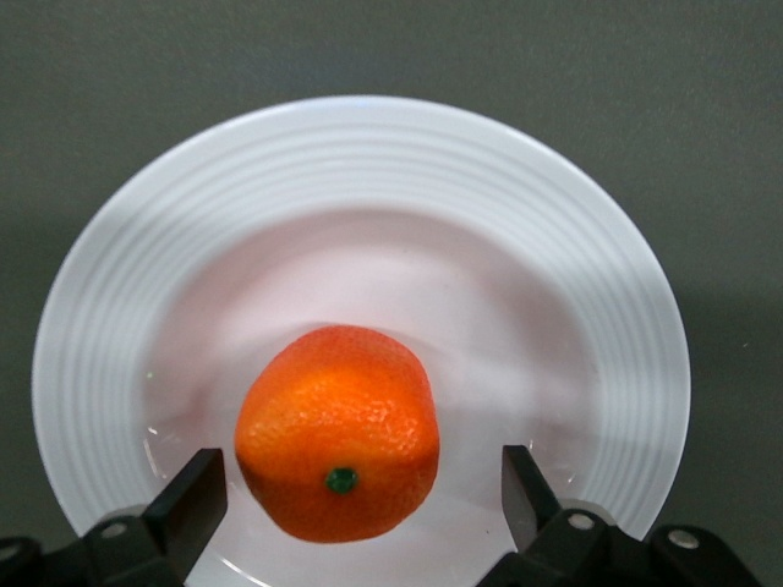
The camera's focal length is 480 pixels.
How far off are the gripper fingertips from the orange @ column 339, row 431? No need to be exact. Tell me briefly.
The gap from the gripper tips to the orange @ column 339, row 431 is around 4 cm.
